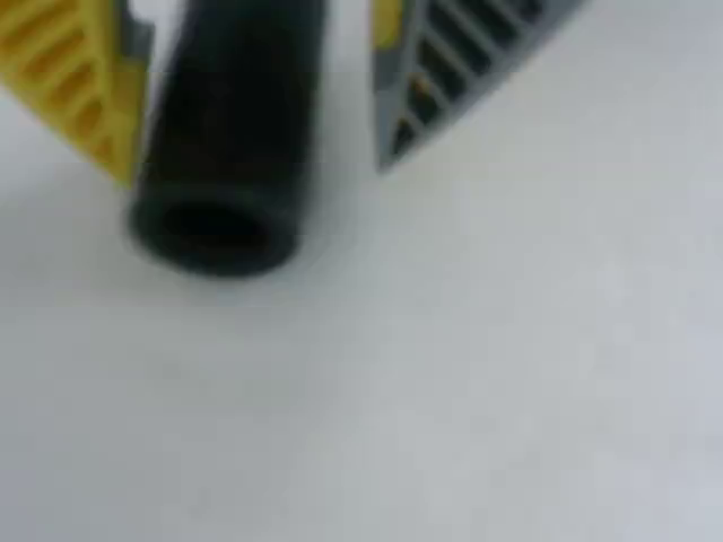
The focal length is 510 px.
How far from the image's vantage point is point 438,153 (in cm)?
12.9

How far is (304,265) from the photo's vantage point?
140 mm

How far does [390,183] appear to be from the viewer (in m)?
0.132

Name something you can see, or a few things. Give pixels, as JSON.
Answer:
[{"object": "sleeve", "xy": [227, 136]}]

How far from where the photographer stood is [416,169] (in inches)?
5.15

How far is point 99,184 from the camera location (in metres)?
0.130
